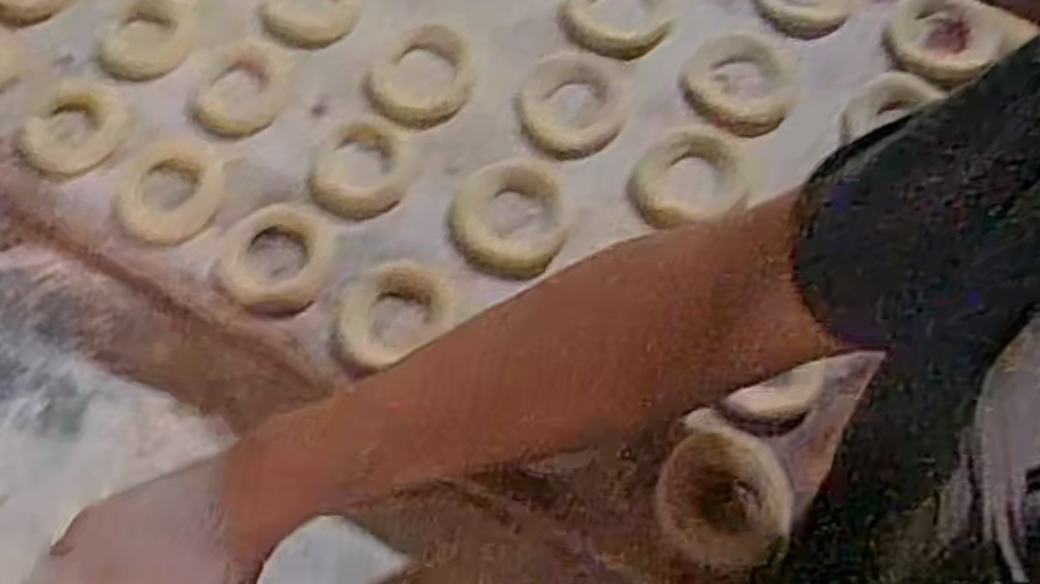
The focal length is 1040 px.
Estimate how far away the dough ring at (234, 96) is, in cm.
64.9
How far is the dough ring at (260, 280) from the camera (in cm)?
59.4
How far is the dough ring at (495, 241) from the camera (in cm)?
60.0
